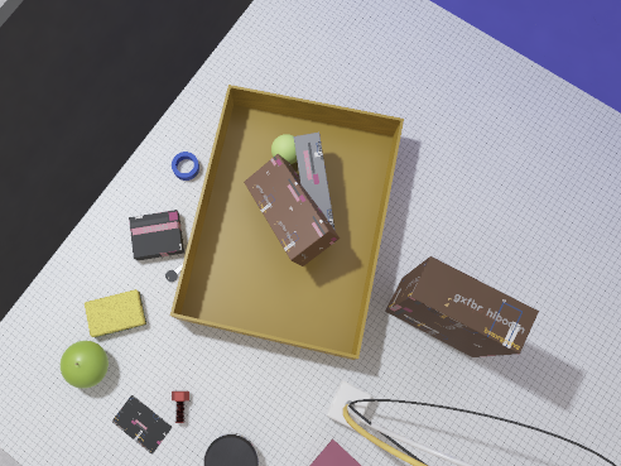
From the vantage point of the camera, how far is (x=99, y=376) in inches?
38.96

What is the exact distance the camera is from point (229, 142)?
113.1cm

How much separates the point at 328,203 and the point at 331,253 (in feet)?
0.325

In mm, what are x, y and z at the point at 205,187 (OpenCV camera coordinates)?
(-172, -75, 1037)

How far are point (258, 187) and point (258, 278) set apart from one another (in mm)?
155

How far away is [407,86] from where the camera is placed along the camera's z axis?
1.172 m

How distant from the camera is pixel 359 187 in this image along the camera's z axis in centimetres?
112.4

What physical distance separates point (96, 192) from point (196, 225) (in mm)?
563

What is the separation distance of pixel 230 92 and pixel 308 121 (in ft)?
0.499

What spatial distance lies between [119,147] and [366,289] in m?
0.726

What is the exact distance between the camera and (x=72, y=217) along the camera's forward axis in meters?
1.447

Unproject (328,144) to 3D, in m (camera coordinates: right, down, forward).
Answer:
(0.032, -0.156, 1.139)

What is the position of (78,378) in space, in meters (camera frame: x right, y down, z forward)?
(-0.361, 0.227, 0.973)

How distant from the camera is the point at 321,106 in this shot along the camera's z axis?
1.083m

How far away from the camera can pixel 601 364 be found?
1.083 metres

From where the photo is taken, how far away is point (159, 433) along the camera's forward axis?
102.3cm

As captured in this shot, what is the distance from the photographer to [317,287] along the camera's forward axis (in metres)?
1.084
